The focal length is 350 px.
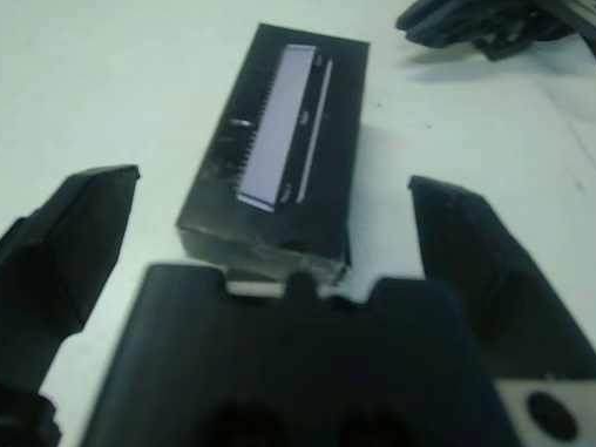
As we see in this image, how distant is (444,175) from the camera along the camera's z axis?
0.643 ft

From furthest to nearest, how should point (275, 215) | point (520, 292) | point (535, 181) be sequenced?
point (535, 181) > point (275, 215) > point (520, 292)

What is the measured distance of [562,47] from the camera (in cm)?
27.2

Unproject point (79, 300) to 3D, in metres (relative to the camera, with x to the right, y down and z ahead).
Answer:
(-0.051, 0.018, 0.078)

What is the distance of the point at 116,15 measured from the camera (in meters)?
0.230

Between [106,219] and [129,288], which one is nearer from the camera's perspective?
[106,219]

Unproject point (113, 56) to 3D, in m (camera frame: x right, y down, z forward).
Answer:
(-0.119, -0.107, 0.210)

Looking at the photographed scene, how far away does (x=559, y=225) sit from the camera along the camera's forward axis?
190 mm

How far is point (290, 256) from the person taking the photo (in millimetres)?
116

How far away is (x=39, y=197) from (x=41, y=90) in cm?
7.7

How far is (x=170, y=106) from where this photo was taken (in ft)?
0.642

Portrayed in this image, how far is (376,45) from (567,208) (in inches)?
6.21

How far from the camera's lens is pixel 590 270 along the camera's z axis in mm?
179

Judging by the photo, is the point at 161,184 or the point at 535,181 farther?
the point at 535,181

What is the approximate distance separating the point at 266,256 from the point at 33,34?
0.233 m

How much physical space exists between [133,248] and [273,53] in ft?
0.363

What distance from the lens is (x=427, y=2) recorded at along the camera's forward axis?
0.199 meters

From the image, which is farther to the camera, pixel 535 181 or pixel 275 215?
pixel 535 181

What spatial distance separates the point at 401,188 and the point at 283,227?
0.309ft

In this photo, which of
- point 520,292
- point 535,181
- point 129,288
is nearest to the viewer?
point 520,292

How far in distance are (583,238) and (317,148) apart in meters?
0.153

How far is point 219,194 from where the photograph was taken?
122mm

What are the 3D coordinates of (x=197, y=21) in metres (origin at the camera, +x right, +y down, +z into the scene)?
(-0.072, -0.145, 0.238)
